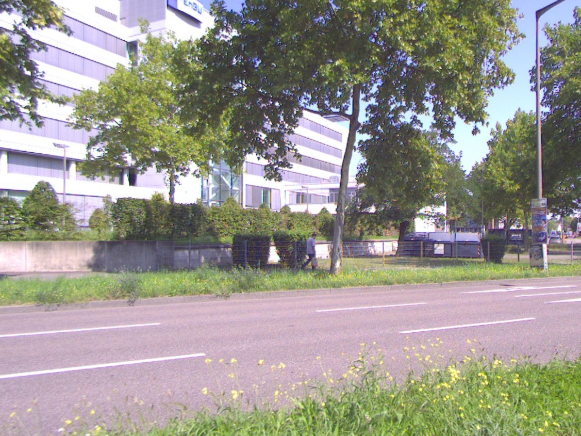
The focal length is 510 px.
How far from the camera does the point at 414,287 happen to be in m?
14.1

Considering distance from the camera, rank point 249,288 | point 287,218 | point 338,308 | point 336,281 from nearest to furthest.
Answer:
point 338,308, point 249,288, point 336,281, point 287,218

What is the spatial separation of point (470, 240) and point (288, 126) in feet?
84.1

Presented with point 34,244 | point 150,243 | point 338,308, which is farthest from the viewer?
point 150,243

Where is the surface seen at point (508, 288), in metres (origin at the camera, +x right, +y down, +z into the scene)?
(5.92, 1.84, 13.40)

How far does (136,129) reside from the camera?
3310 cm

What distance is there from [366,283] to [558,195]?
4180cm

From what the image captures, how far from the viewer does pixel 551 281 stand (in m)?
14.9

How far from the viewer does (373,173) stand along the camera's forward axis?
709 inches

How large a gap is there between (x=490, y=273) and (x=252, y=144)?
365 inches

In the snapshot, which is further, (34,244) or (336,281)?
(34,244)

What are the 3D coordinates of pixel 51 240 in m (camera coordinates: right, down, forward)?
(-9.54, 0.88, 21.09)

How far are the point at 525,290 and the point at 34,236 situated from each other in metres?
18.2

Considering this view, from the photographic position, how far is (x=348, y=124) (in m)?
16.7

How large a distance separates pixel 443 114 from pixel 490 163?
113ft

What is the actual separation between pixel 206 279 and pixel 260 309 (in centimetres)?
368

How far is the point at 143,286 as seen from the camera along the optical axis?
40.5 feet

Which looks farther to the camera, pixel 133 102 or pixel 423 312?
pixel 133 102

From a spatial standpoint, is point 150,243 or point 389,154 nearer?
point 389,154

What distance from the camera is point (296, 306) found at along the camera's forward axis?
10125 mm

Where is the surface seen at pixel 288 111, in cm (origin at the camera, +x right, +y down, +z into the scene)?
(-3, -361, 1801)

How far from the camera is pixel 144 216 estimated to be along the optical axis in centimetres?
2341

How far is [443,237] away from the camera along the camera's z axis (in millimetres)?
39718
